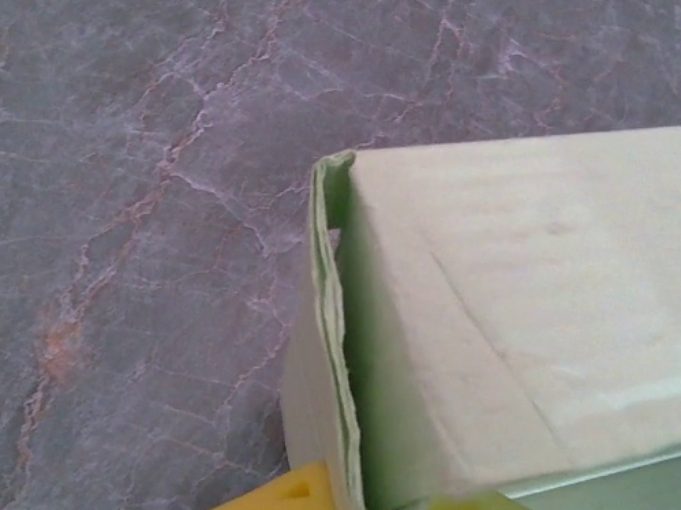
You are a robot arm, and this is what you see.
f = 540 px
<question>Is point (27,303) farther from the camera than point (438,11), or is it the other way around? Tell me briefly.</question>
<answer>Point (438,11) is more distant.</answer>
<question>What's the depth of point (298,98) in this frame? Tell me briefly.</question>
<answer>The depth is 7.7 inches.</answer>
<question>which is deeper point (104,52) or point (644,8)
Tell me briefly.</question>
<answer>That's point (644,8).</answer>
